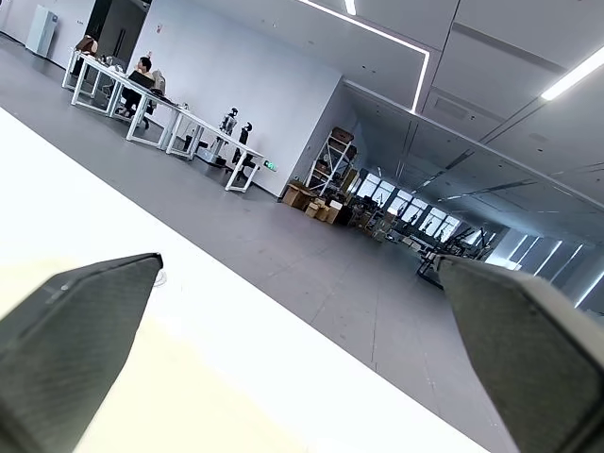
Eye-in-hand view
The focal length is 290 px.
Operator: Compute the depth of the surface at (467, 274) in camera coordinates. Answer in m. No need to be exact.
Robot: 0.08 metres
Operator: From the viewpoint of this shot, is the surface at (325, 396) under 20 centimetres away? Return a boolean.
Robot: false
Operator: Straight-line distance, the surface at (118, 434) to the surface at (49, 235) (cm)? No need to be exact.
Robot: 27 centimetres
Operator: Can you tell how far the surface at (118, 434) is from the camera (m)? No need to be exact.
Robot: 0.19 metres
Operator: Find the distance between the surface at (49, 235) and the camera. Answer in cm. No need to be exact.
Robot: 34 centimetres
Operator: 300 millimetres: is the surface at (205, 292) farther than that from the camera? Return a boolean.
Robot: true
